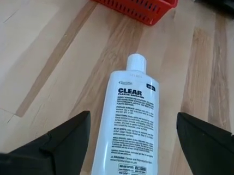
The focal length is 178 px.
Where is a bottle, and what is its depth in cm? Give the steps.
Position in the image: (130, 118)
Edges: (101, 119), (158, 120)
Size in the image = sqrt((158 - 101)^2 + (120 - 119)^2) = 57 px
Physical size: about 6.3 cm
Distance from the camera = focal length * physical size / size in the image = 178 * 6.3 / 57 = 19.7 cm
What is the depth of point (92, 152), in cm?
19.4
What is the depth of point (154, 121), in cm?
19.4
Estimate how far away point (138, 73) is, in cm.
21.6
